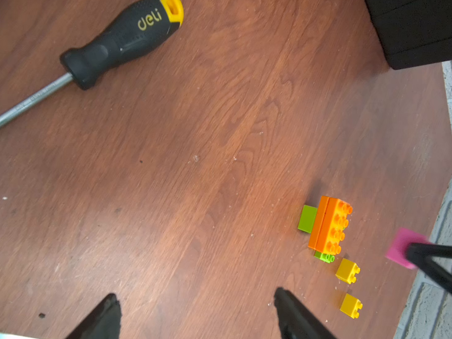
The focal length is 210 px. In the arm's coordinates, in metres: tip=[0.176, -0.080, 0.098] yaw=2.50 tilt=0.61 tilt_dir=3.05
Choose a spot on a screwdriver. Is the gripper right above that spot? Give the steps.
Screwdriver: at (148, 22)
Spot straight below the gripper: (143, 225)
Gap right in the image ~ 0.003 m
Gap up in the image ~ 0.138 m
Image right, in the arm's axes = (cos(yaw), sin(yaw)) = (cos(2.50), sin(2.50)) = (-0.801, 0.598)
Image up, in the arm's axes = (-sin(yaw), cos(yaw)) = (-0.598, -0.801)
Move = gap right * image right + gap up * image up = 0.003 * (-0.801, 0.598) + 0.138 * (-0.598, -0.801) = (-0.085, -0.109) m
New position = tip + move = (0.176, -0.080) + (-0.085, -0.109) = (0.091, -0.189) m
Distance to move = sqrt((-0.085)**2 + (-0.109)**2) = 0.138 m
Lined up (within 0.02 m)? 0.138 >= 0.02, so no
